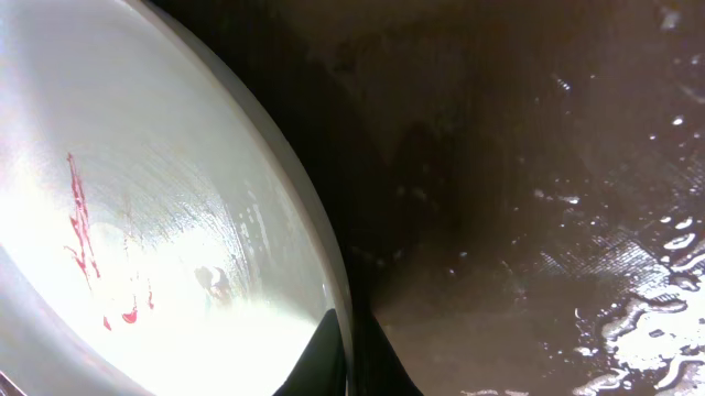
The distance from the camera to the surface at [120, 84] is 96 mm.
The distance separating the surface at [451, 117] and the surface at [458, 365] is roughly 64 mm.
The distance from the camera to the surface at [517, 165] comes out to 68 mm.
Of the pair the surface at [458, 365] and the surface at [451, 117], the one farther out is the surface at [458, 365].
Seen from the camera, the surface at [499, 232] lies at a depth of 75 mm.
The depth of the surface at [520, 34] is 61 mm.
The camera sees the surface at [674, 198] at a depth of 61 mm.
